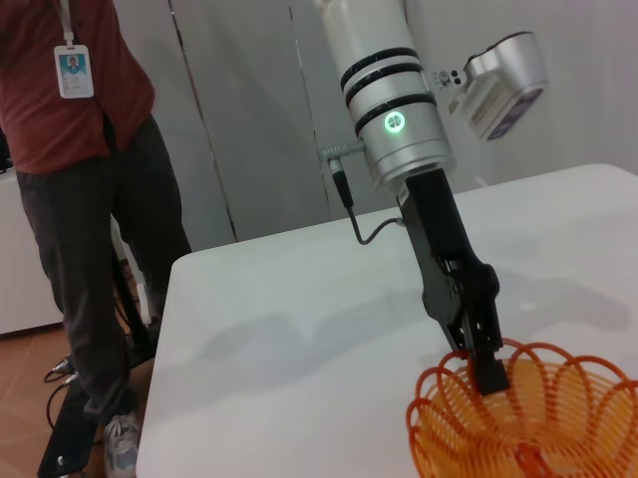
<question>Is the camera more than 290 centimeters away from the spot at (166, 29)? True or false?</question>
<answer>false</answer>
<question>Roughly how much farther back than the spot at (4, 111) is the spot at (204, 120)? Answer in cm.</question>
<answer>75.2 centimeters</answer>
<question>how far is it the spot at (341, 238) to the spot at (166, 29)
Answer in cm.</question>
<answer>124.7 centimeters</answer>
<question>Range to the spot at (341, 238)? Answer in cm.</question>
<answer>75.4 centimeters</answer>
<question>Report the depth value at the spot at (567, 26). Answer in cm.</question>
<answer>97.8 centimeters</answer>
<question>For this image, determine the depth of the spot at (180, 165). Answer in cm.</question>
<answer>193.7 centimeters</answer>
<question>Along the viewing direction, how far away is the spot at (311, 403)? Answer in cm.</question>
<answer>47.8 centimeters</answer>
